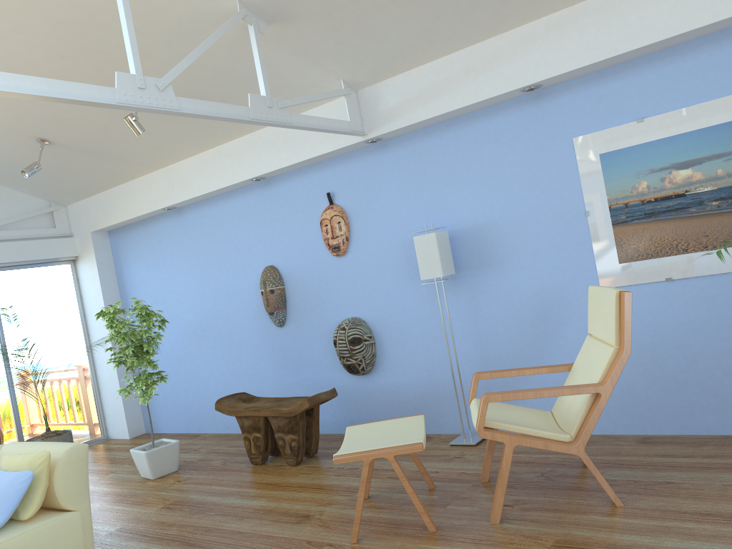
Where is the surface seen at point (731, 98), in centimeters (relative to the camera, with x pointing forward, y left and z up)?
(338, -195, 94)

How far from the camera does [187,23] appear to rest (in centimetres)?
388

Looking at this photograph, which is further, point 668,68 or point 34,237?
point 34,237

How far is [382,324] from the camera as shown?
191 inches

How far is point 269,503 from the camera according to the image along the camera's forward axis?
12.6ft

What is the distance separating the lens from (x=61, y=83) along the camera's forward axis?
270 centimetres

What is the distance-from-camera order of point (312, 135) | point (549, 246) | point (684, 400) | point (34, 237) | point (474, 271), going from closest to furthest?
point (684, 400)
point (549, 246)
point (474, 271)
point (312, 135)
point (34, 237)

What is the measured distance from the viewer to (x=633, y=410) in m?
3.86

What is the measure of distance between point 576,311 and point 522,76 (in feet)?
4.87

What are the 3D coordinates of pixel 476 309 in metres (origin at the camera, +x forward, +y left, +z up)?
(4.38, -0.76, -0.24)

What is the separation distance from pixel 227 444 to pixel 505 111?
3.62 m

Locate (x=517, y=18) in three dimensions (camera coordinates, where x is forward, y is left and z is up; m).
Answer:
(3.73, -0.89, 1.50)

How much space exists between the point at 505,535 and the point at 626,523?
0.52m

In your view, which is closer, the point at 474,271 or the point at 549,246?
the point at 549,246

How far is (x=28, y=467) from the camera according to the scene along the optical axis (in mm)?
3305

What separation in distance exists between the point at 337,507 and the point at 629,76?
9.77 ft

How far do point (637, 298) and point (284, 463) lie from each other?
2685 millimetres

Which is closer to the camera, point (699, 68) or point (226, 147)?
point (699, 68)

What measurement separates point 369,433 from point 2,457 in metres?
2.09

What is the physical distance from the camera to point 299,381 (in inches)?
213

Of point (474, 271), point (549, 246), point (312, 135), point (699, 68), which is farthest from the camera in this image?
point (312, 135)

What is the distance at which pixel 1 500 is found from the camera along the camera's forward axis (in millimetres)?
3165

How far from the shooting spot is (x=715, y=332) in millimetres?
3553
